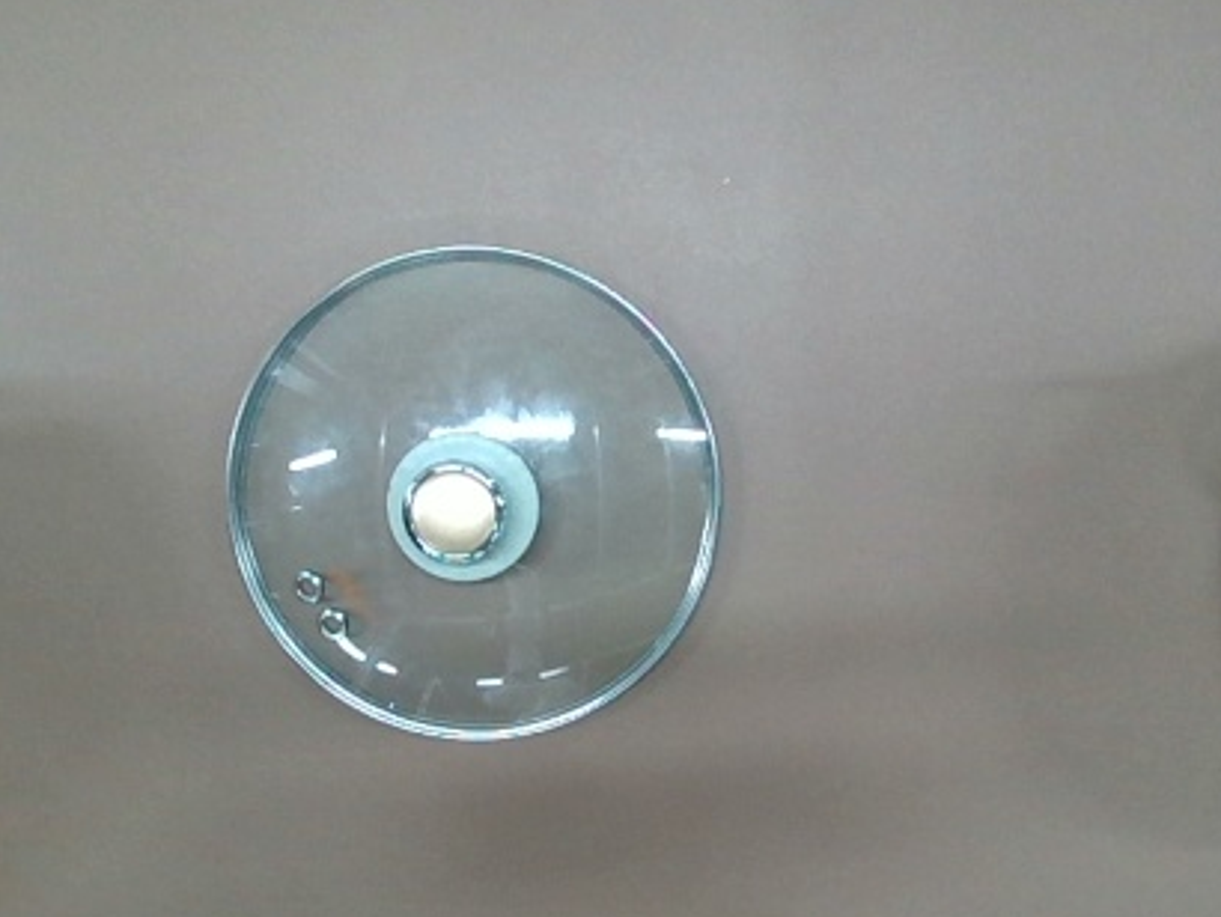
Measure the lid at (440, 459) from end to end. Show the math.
Real size ≈ 23.8 cm
Opposite edges: (301, 320), (648, 668)
Size in the image = √((648 − 301)² + (668 − 320)²) = 491 px
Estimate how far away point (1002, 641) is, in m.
0.57
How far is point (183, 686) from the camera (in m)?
0.58
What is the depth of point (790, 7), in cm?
53.4
